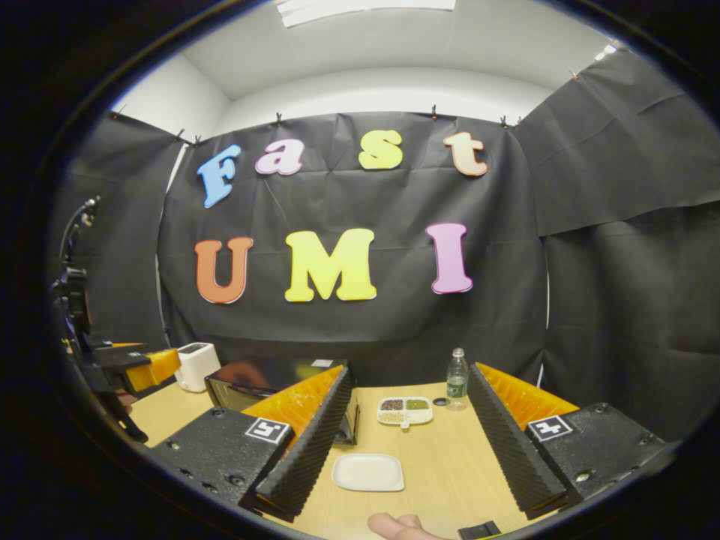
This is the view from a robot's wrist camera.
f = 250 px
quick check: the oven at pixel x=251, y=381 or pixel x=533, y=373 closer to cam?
the oven at pixel x=251, y=381
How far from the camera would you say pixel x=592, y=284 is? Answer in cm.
around 53.5 centimetres
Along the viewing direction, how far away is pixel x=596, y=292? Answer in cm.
around 51.1 centimetres
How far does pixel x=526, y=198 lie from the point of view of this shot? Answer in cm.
around 86.9 centimetres
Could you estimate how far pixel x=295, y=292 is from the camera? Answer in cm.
around 95.2 centimetres
